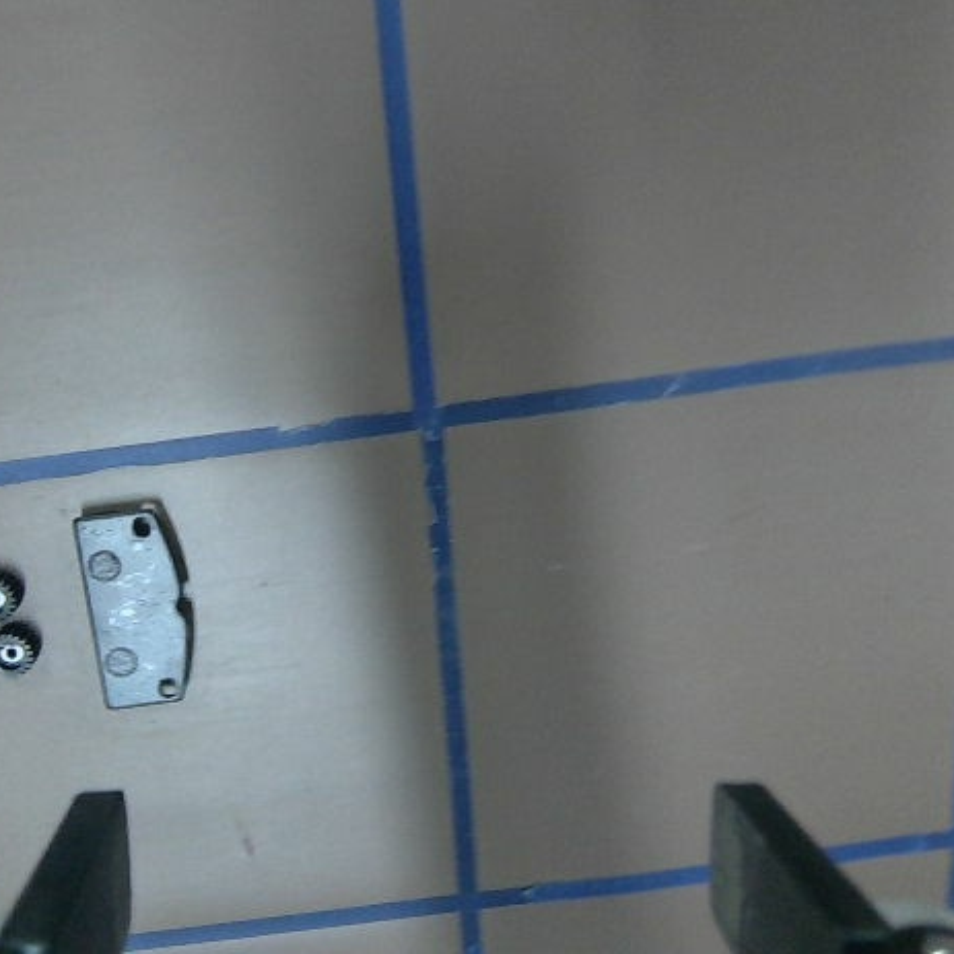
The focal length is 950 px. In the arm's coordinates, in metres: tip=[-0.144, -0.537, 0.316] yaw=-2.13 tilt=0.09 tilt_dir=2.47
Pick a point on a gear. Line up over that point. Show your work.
Gear: at (15, 645)
Spot straight below the gripper: (371, 457)
Error right in the image ≈ -0.179 m
Error up in the image ≈ -0.094 m
Image right, in the arm's axes = (cos(yaw), sin(yaw)) = (cos(-2.13), sin(-2.13)) = (-0.531, -0.848)
Image up, in the arm's axes = (-sin(yaw), cos(yaw)) = (0.848, -0.531)
Move = error right × image right + error up × image up = -0.179 × (-0.531, -0.848) + (-0.094) × (0.848, -0.531) = (0.015, 0.202) m
Goal = tip + move = (-0.144, -0.537) + (0.015, 0.202) = (-0.129, -0.335) m
Length of the move = √(0.015² + 0.202²) = 0.203 m
Lined up to begin with (within 0.02 m)? 0.203 ≥ 0.02, so no
